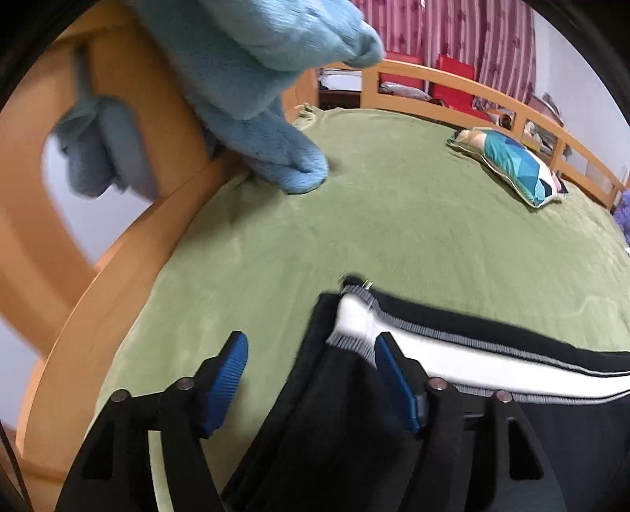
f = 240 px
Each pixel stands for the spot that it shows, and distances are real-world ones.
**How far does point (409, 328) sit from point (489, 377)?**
89mm.

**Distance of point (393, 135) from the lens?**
608mm.

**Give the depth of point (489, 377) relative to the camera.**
149mm.

